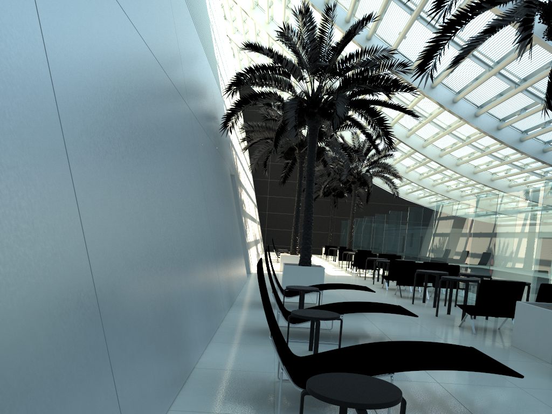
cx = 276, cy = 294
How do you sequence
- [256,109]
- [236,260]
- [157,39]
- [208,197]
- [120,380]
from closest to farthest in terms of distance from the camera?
1. [120,380]
2. [157,39]
3. [208,197]
4. [236,260]
5. [256,109]

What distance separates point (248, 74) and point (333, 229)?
2667 centimetres

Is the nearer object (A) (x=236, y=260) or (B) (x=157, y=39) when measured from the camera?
(B) (x=157, y=39)

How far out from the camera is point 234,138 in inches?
744

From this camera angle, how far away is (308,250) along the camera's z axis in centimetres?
1180

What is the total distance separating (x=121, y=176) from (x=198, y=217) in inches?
125

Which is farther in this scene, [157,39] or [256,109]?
[256,109]

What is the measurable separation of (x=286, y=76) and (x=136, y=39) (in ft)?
24.2

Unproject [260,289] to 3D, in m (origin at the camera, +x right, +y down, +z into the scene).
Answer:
(-0.11, -0.04, 3.40)

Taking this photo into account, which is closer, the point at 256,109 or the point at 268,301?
the point at 268,301

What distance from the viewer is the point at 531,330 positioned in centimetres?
626

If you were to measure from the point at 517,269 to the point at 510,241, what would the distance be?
74 cm

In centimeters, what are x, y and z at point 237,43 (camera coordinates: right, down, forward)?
(-228, -1508, 2824)

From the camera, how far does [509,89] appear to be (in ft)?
49.4

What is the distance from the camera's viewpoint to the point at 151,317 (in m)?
3.47

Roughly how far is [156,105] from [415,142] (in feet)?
68.1

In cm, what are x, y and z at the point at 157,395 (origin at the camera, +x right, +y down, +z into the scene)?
(-84, 72, 333)

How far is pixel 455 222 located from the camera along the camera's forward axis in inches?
537

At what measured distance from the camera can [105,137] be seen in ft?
10.1

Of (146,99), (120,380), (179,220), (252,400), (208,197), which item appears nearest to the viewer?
(120,380)

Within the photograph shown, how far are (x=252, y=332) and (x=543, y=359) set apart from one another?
12.4ft

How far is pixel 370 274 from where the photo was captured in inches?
745

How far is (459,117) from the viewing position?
1726cm
